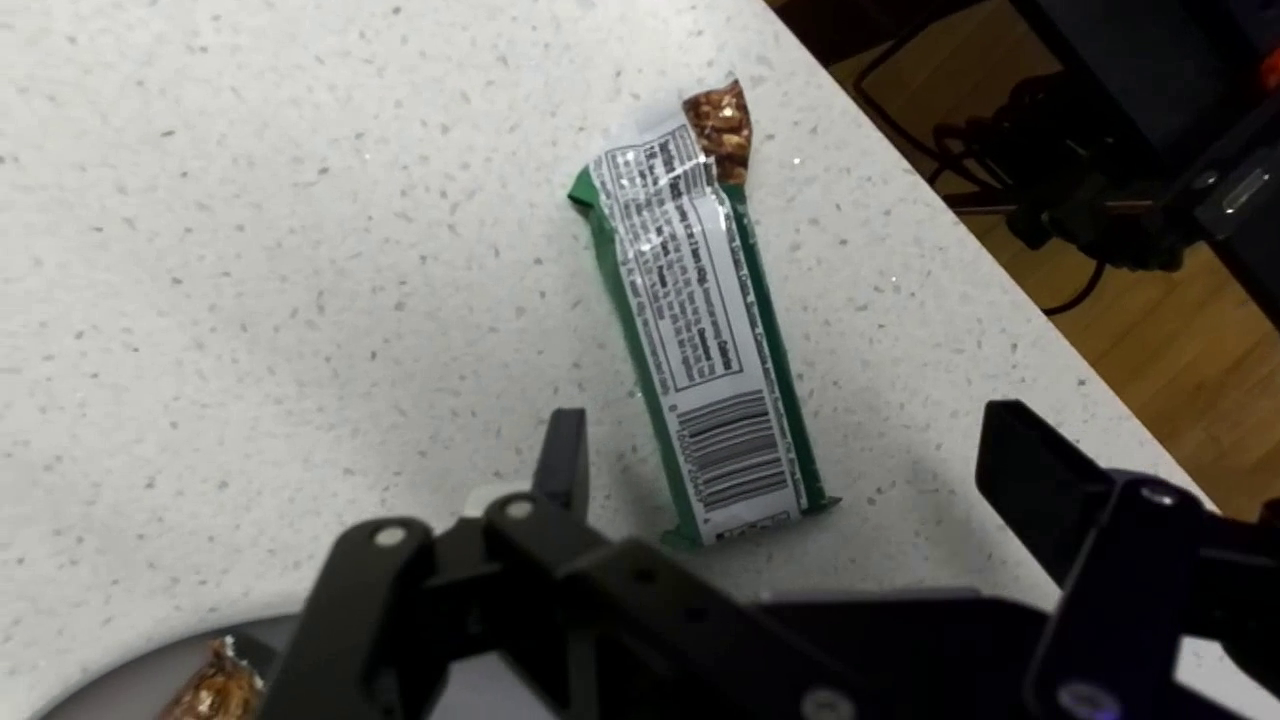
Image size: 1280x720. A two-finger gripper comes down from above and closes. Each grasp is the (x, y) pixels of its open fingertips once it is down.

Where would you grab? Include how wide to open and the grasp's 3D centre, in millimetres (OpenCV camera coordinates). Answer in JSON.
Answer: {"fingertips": [[592, 359], [807, 302]], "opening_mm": 65, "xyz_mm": [16, -6, 212]}

